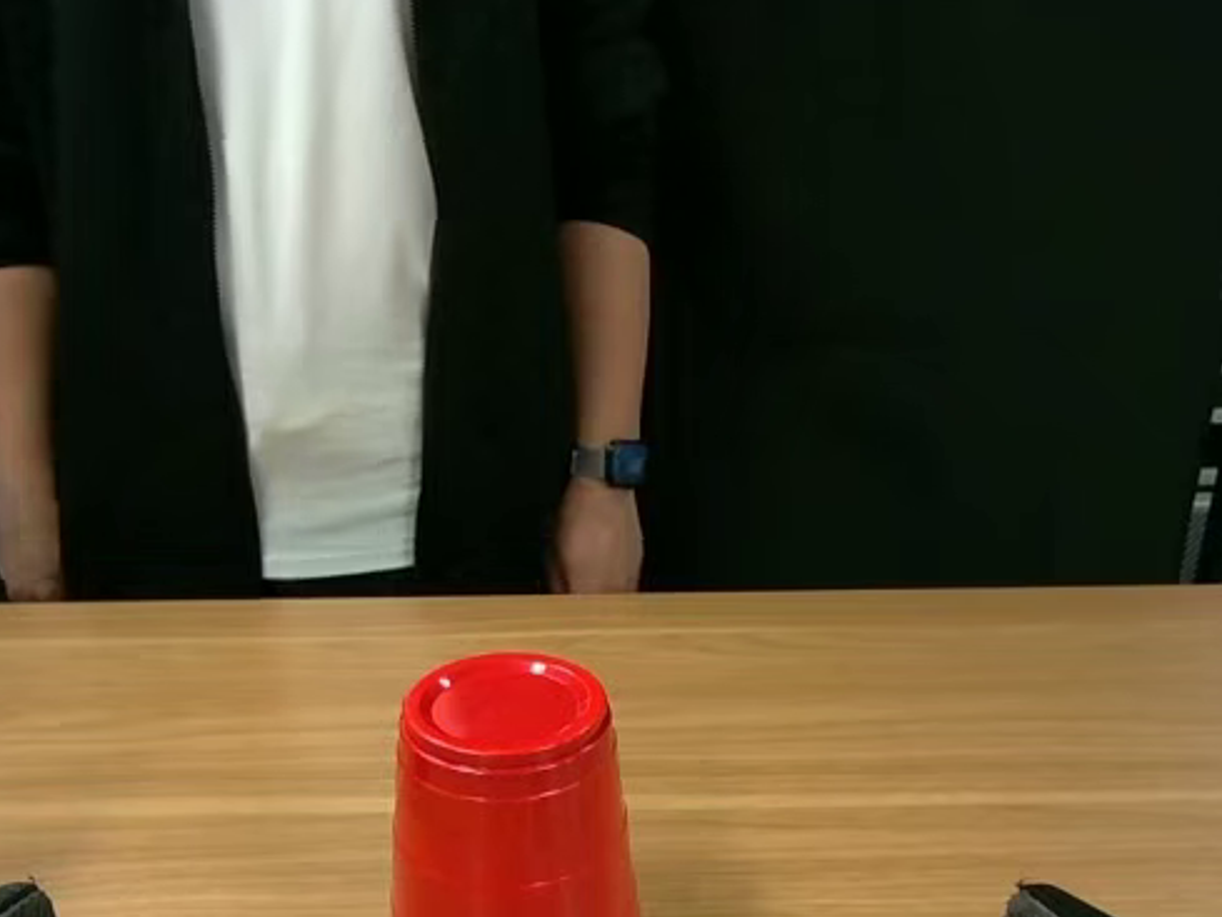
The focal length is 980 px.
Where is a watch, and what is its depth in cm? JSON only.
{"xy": [615, 465], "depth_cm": 68.7}
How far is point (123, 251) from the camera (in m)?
0.642
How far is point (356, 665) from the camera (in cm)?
56.0
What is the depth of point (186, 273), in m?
0.644
